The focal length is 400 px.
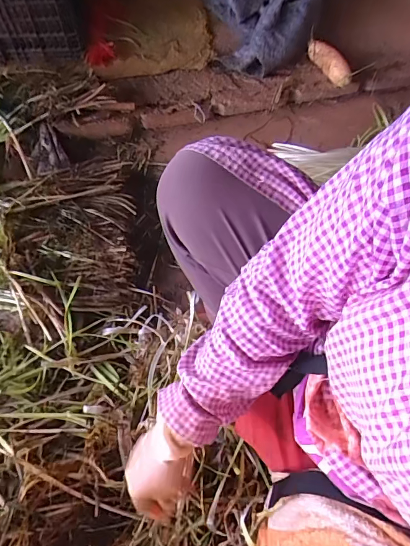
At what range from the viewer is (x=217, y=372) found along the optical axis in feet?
1.464

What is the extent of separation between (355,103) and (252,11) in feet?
1.359

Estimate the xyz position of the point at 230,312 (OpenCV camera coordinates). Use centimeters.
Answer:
(2.7, 4.3, 43.7)

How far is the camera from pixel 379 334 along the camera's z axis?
28.3 cm

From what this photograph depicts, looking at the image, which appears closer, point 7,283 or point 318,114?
point 7,283

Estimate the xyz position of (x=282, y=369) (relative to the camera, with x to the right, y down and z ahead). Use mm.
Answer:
(85, 106, 441)

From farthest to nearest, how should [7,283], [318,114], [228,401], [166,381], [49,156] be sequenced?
[318,114], [49,156], [7,283], [166,381], [228,401]

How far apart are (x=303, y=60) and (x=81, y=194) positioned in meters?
0.820

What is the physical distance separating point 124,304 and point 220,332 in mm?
431

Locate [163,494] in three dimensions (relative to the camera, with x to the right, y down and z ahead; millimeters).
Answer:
(-50, 269, 486)

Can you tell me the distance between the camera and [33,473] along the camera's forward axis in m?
0.572

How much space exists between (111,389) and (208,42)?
1086 mm

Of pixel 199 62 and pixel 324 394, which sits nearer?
pixel 324 394

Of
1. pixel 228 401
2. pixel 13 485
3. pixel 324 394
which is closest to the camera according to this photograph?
pixel 324 394

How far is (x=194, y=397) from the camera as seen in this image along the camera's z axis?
45.3 cm

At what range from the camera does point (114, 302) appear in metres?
0.828

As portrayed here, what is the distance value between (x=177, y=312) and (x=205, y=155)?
0.417m

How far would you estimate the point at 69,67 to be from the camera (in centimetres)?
119.4

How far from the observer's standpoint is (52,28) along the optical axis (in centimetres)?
112.1

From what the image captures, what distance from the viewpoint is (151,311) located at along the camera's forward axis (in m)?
0.851

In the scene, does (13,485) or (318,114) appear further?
(318,114)

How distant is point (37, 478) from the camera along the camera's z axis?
1.862 feet

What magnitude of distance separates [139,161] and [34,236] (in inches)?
13.60
